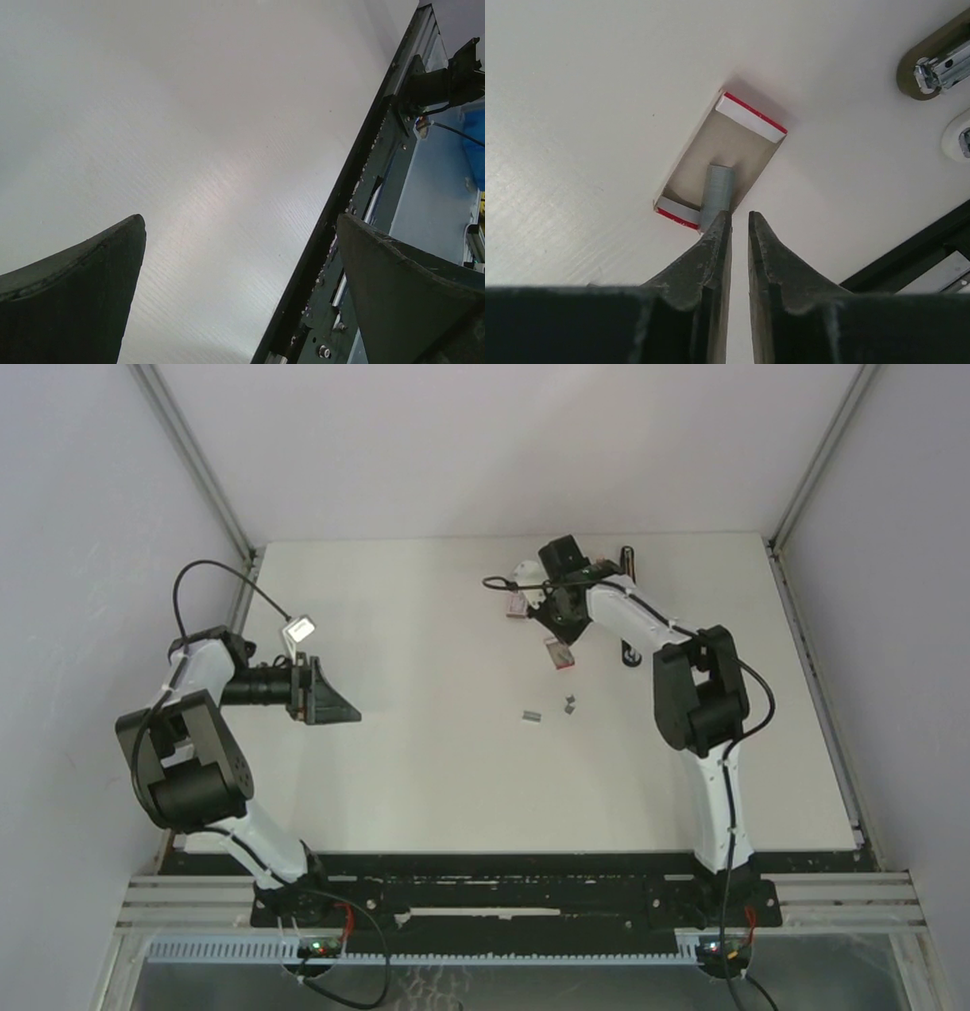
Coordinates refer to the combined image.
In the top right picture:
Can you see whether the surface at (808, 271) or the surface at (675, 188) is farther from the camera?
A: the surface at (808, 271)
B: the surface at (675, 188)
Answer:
B
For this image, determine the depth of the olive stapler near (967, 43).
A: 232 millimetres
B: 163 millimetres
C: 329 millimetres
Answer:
B
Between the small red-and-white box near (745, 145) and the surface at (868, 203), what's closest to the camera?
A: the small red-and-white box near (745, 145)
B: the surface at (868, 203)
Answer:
A
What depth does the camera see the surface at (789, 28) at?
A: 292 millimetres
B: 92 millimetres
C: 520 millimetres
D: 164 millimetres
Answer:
D
